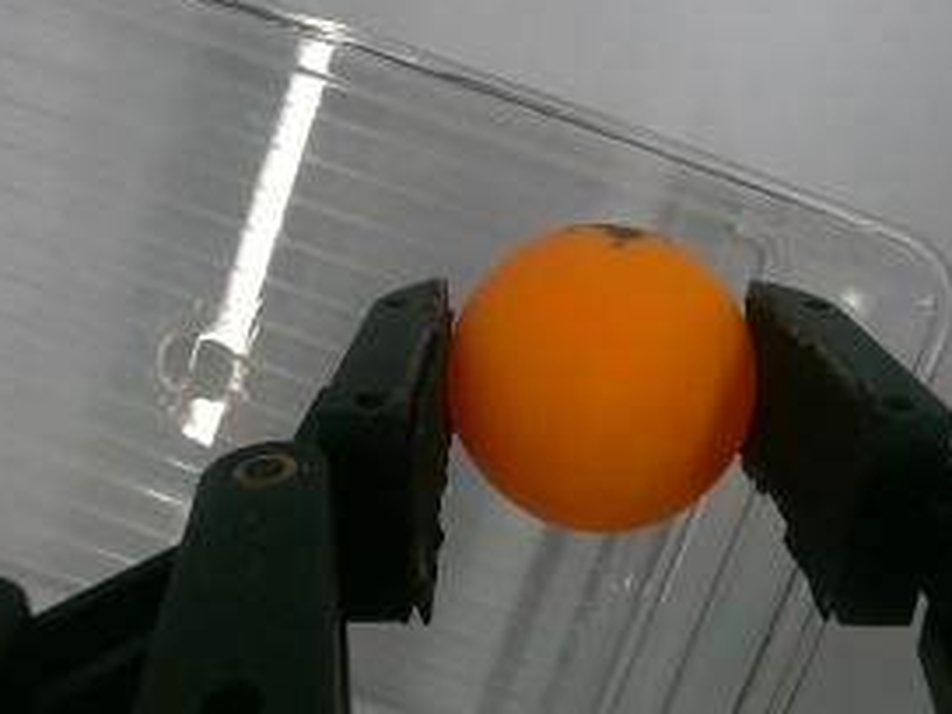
Input: The orange ball located at (600,355): how wide? Measure in centimetres. Reply in plain English.
Output: In reality, the orange ball located at (600,355) is 3 cm wide.
Input: In this picture, how far from the camera is the orange ball located at (600,355)? Measure in centimetres. Reply in plain English.
Output: From the viewpoint of this photo, the orange ball located at (600,355) is 8 cm away.
